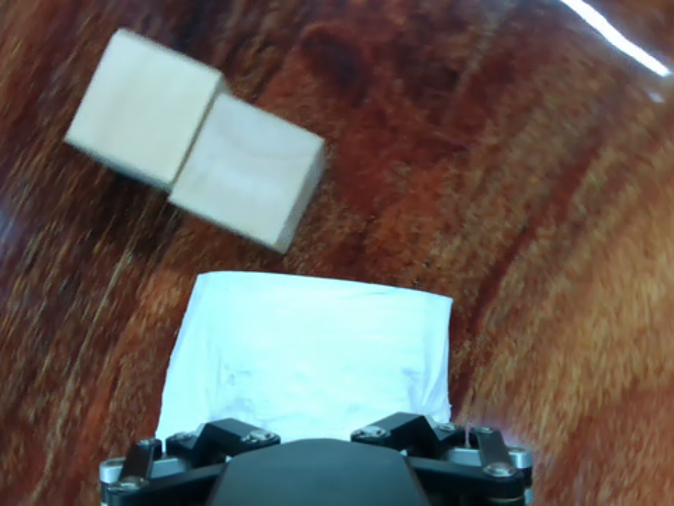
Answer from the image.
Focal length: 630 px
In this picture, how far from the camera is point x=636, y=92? 37.7 cm
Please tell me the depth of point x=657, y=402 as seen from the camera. 36.0 cm
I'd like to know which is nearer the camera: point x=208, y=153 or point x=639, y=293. point x=208, y=153
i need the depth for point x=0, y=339 36.9 cm
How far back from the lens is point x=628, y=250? 36.9 cm
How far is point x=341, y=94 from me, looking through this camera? 37.9 cm
